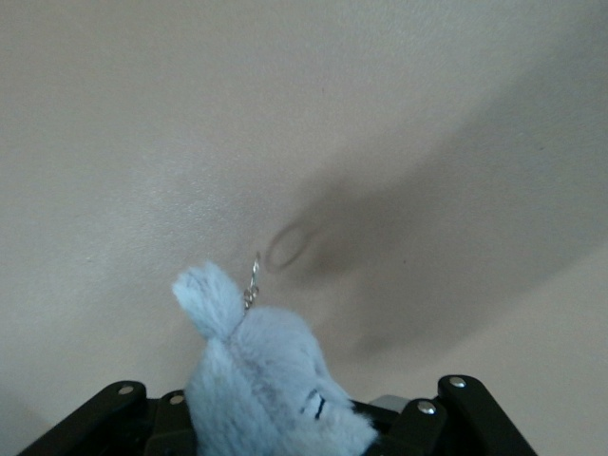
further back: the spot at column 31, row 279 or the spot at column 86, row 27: the spot at column 31, row 279
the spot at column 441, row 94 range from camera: 155 millimeters
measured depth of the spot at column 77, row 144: 184 millimeters
